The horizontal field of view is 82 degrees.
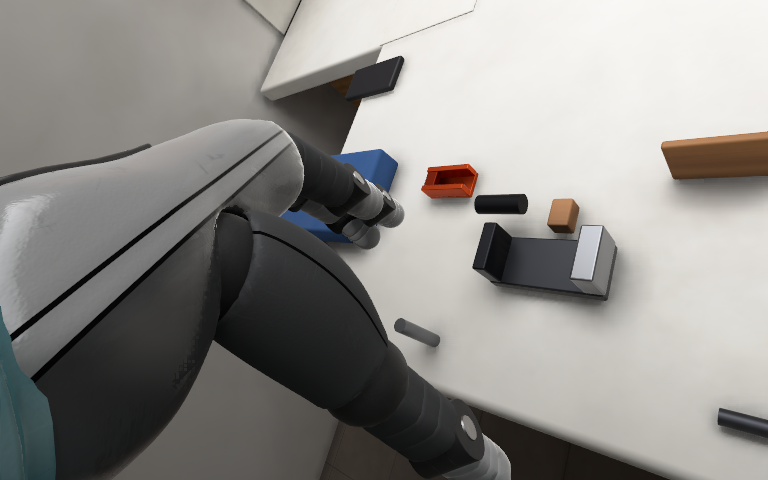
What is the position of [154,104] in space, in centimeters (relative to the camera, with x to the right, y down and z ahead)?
(-69.5, -41.0, 133.1)

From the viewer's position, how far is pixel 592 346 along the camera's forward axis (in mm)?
510

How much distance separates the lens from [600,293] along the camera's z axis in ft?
1.640

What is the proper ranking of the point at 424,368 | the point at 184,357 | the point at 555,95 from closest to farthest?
1. the point at 184,357
2. the point at 424,368
3. the point at 555,95

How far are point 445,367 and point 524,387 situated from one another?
119 millimetres

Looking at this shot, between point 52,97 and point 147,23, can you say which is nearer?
point 52,97

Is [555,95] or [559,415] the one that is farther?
[555,95]

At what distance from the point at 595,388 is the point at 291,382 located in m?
0.491

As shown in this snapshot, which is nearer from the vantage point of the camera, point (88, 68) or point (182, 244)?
point (182, 244)

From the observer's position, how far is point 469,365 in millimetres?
600

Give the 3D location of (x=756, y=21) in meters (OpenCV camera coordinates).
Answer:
(0.458, -0.268, 0.540)

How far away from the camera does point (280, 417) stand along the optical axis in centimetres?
170.2

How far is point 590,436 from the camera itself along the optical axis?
0.475 metres

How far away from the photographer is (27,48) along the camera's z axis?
1.115 metres

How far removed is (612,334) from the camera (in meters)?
0.501

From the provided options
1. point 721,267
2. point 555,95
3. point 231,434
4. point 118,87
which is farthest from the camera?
point 231,434

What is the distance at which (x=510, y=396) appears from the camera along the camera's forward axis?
0.547m

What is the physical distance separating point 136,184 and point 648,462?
20.69 inches

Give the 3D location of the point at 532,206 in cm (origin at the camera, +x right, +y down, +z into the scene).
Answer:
(21.6, -4.9, 63.8)

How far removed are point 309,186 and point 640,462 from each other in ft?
1.549

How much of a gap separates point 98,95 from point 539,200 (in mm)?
1232

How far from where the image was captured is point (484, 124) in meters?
0.768

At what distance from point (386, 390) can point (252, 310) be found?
3.8 cm
